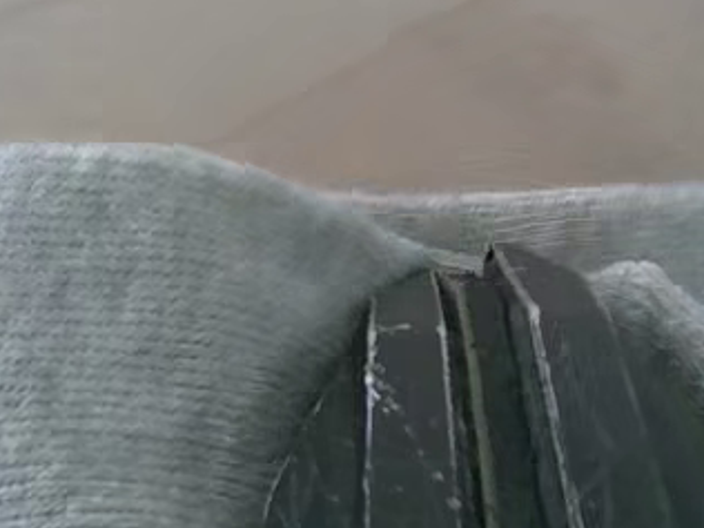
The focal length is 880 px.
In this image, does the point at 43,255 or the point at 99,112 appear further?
the point at 99,112

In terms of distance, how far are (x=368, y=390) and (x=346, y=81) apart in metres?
0.09

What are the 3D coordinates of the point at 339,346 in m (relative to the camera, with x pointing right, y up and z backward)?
(-0.001, -0.008, -0.085)

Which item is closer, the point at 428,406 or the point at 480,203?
the point at 428,406

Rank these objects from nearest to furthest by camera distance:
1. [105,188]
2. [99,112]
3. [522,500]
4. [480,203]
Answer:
[522,500]
[105,188]
[480,203]
[99,112]

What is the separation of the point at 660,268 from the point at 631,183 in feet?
0.13

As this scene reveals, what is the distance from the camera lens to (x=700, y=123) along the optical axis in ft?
0.52

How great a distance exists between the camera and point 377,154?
135 millimetres

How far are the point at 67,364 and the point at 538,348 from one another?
0.04m

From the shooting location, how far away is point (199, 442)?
0.07 m

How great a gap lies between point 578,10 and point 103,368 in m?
0.13

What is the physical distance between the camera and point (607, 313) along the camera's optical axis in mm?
75

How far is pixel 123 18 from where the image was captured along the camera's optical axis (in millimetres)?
144

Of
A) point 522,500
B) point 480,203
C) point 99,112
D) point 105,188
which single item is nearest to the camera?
point 522,500

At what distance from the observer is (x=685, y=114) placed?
0.16 metres

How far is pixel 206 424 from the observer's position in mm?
74

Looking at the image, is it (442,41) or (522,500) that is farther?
(442,41)

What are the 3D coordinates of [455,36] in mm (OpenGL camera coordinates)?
(19, 42, -160)

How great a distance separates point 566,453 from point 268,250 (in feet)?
0.12

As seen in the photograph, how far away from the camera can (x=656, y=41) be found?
0.569ft

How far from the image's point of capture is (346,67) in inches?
5.81

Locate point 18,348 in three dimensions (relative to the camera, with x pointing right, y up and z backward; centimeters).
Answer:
(-2.8, -0.7, -7.5)
